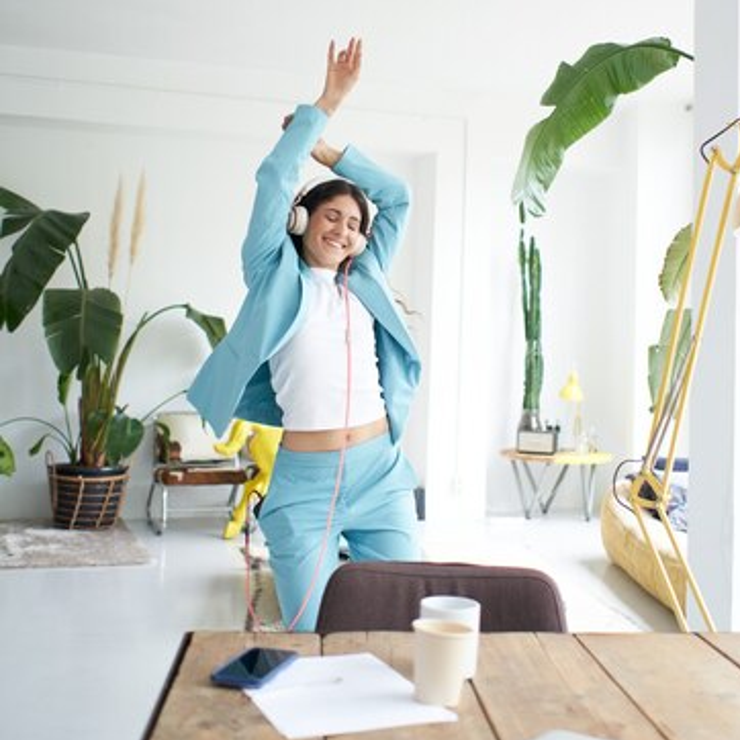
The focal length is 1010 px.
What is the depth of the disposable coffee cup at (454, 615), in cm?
127.5
